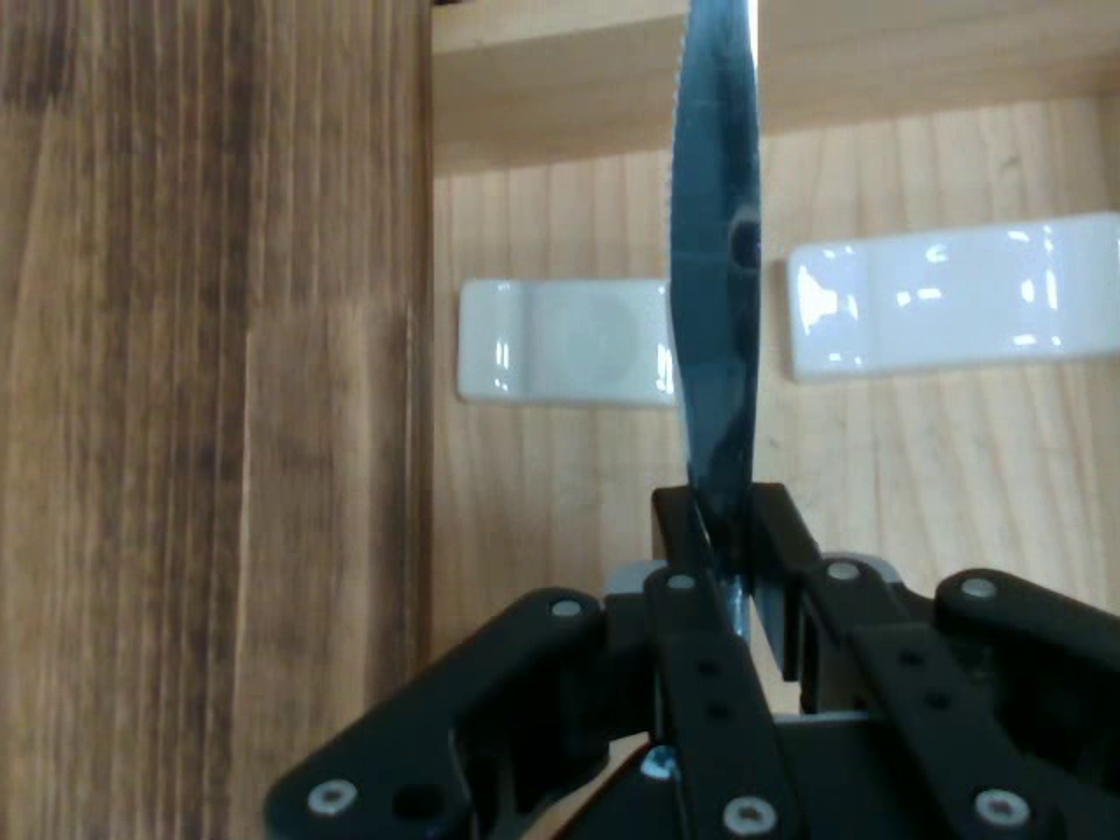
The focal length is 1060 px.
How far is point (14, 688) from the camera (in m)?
0.291
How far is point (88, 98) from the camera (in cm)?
32.4
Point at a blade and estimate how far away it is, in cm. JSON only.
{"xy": [718, 196], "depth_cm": 16.7}
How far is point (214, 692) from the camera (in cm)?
27.9
